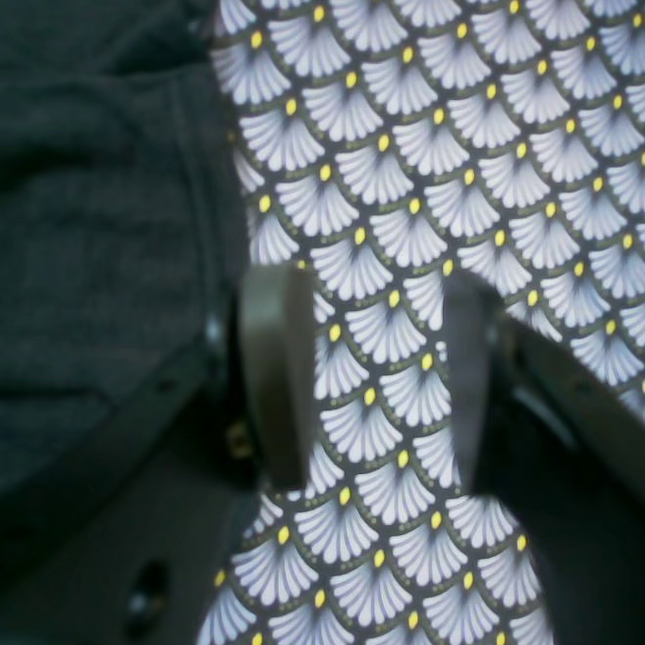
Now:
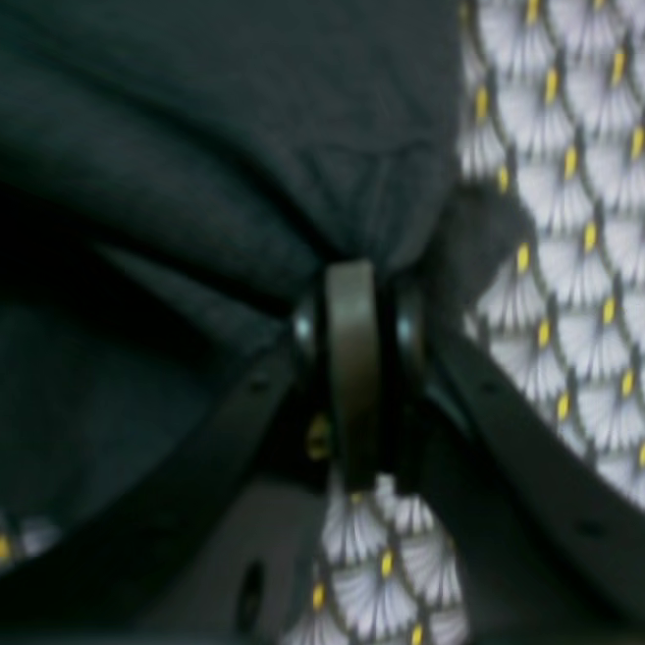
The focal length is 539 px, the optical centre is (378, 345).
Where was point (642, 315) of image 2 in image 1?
[410, 553]
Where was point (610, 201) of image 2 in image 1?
[354, 462]
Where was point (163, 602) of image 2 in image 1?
on the gripper
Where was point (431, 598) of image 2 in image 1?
out of view
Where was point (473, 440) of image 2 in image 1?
on the gripper
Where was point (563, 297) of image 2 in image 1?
[329, 561]
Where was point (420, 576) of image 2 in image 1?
out of view
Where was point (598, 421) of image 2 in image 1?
out of view
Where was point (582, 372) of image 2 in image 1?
[364, 622]
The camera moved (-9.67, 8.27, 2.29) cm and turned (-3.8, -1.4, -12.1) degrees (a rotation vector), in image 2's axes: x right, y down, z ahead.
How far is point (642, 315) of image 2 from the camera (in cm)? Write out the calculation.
Match in image 1: (410, 553)
Lens distortion: small
With the camera's turn undone = (410, 553) rotated by (3.8, 1.4, 12.1) degrees = (383, 517)
Shift in x = 383 - 642 = -259 px
Pixels from centre = 383 - 378 = 5 px
Depth = (focal length · move right - pixels from centre · move ahead) / shift = (539 · (-9.67) - 5 · 2.29) / (-259) = (-5212.13 - 11.45) / (-259) = -5223.58 / (-259) = 20.2 cm
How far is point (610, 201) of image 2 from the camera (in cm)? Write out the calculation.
Match in image 1: (354, 462)
Lens distortion: small
With the camera's turn undone = (354, 462) rotated by (3.8, 1.4, 12.1) degrees = (347, 419)
Shift in x = 347 - 610 = -263 px
Pixels from centre = 347 - 378 = -31 px
Depth = (focal length · move right - pixels from centre · move ahead) / shift = (539 · (-9.67) - (-31) · 2.29) / (-263) = (-5212.13 - (-70.99)) / (-263) = -5141.14 / (-263) = 19.5 cm
